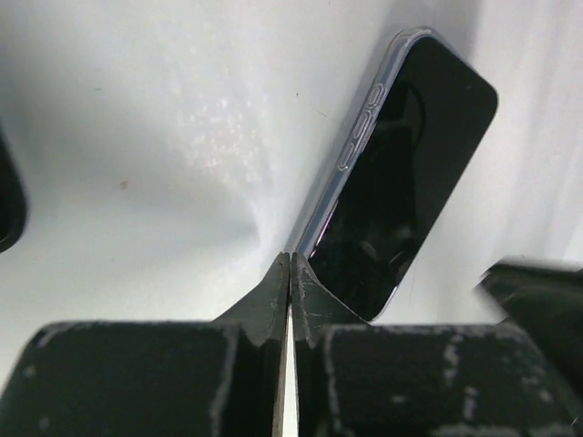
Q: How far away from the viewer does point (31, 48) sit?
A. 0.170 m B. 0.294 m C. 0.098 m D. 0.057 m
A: C.
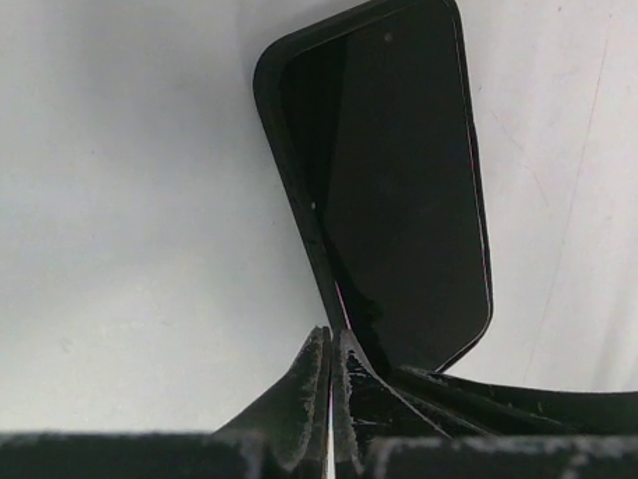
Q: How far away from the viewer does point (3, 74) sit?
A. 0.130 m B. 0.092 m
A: A.
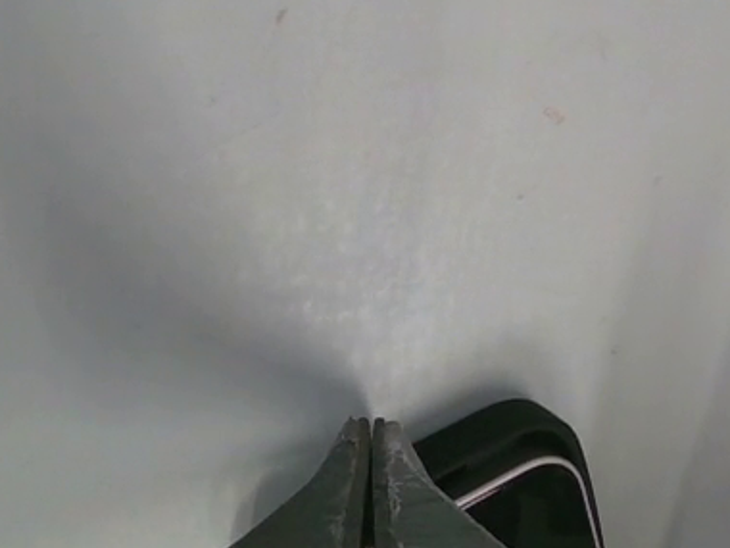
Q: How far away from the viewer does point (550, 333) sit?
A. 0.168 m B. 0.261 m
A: A.
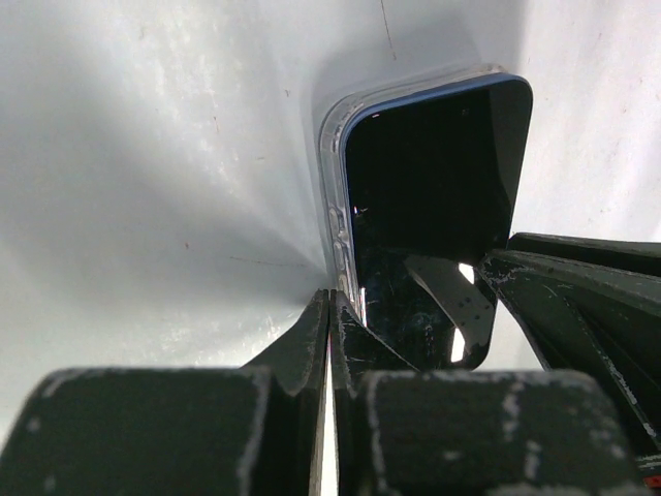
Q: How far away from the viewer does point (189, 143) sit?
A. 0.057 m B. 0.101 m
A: B.
